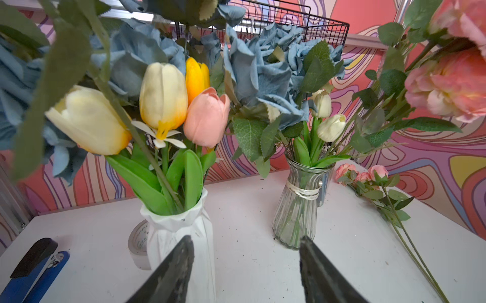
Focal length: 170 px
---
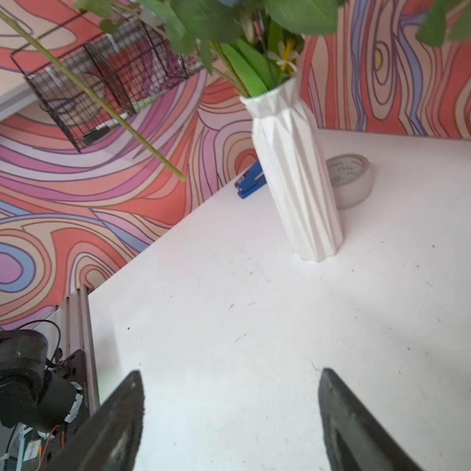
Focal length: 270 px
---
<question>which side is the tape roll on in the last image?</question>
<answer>right</answer>
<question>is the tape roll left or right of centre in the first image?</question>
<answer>left</answer>
